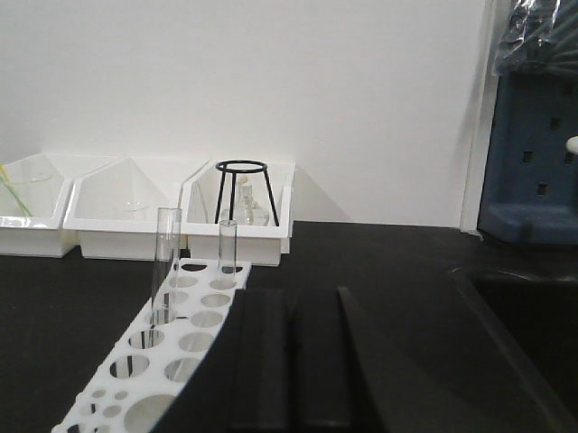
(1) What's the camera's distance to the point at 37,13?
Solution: 0.771 meters
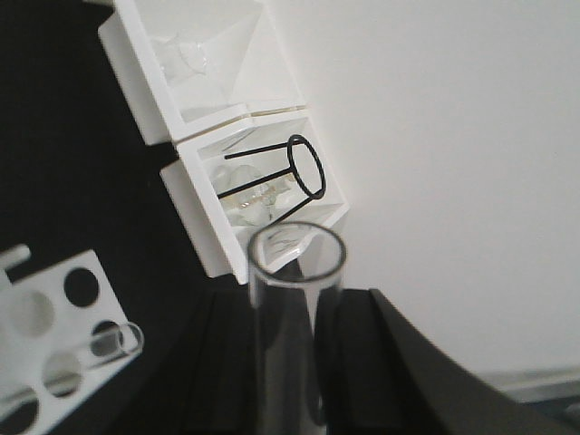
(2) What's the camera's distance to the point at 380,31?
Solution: 0.572 meters
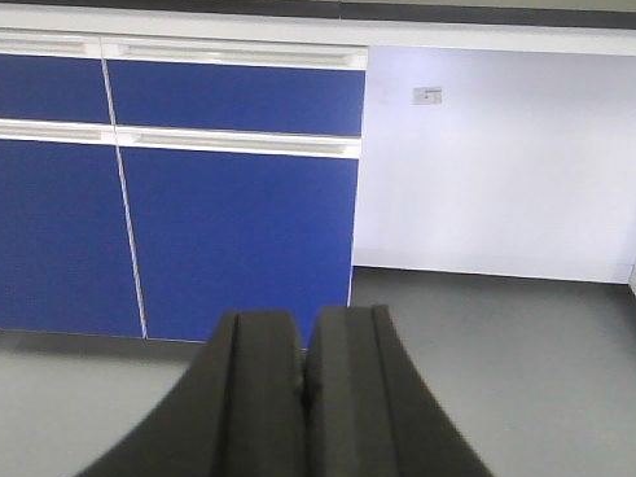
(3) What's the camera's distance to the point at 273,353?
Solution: 0.101 meters
